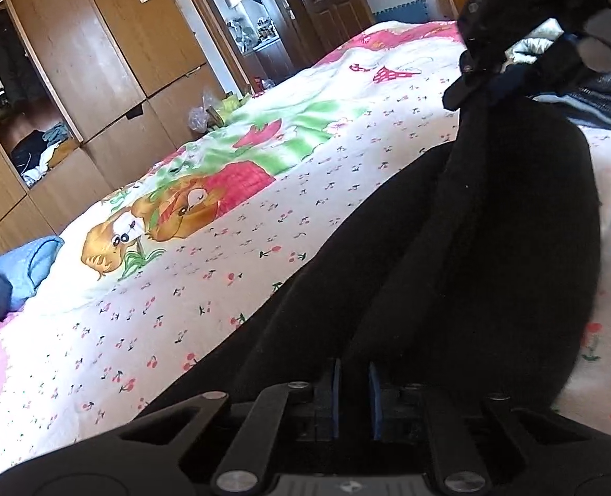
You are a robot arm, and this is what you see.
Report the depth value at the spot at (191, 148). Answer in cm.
97.9 cm
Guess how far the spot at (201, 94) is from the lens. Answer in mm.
2047 mm
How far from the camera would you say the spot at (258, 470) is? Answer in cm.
6.1 cm
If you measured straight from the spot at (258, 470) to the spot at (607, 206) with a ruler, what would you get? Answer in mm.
261 mm
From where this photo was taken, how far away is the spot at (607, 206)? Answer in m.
0.201 m
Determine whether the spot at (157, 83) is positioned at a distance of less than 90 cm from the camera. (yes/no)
no
